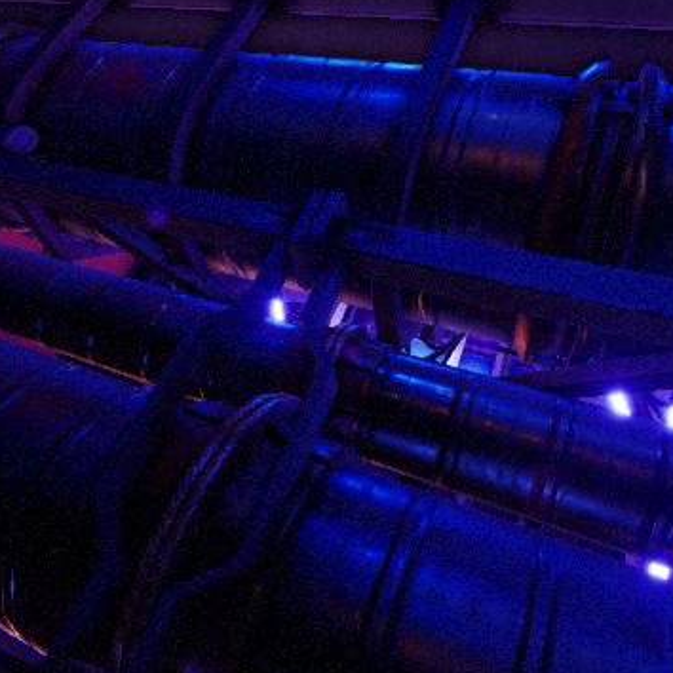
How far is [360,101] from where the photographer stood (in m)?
3.68

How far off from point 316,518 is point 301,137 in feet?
7.57

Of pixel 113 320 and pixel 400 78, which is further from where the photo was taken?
pixel 113 320

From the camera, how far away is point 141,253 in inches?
165

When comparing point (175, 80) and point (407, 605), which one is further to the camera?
point (175, 80)

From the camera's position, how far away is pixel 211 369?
3837 millimetres

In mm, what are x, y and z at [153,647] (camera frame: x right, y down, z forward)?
(-616, 1017, 2023)

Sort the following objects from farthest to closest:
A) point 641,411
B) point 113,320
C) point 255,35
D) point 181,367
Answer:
1. point 641,411
2. point 255,35
3. point 113,320
4. point 181,367

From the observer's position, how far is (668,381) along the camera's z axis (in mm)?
3237

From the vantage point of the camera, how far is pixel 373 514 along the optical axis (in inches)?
100

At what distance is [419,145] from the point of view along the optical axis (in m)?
3.33

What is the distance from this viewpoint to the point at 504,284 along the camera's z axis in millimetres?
2617

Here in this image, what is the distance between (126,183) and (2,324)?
2.03 meters

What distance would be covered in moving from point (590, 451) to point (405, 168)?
1709 millimetres

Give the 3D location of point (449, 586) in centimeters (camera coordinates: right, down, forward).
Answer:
(39, 89, 231)

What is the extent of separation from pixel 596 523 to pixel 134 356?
113 inches

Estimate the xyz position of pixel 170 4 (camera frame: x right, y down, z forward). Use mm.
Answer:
(-1393, -2768, 4755)

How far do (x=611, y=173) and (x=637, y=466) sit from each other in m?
1.45

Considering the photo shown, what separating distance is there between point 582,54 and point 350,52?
165 centimetres

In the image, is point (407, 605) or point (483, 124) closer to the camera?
point (407, 605)

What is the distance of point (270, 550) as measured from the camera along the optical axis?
7.66ft

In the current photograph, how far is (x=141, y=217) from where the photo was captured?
3229mm

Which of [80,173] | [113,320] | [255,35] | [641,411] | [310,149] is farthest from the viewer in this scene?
[641,411]
